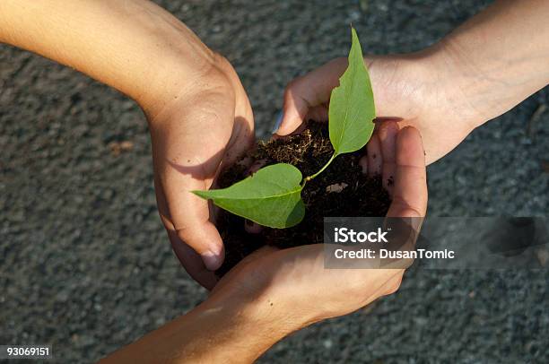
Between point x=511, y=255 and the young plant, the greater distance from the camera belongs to point x=511, y=255.
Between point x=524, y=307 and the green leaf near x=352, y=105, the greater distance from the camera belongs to point x=524, y=307.
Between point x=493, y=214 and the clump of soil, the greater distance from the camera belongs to point x=493, y=214.
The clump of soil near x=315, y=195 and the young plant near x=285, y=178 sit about 6.0 cm from each other.
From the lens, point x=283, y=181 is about 56.9 cm away.
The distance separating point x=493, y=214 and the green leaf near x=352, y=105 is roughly 26.5 cm.
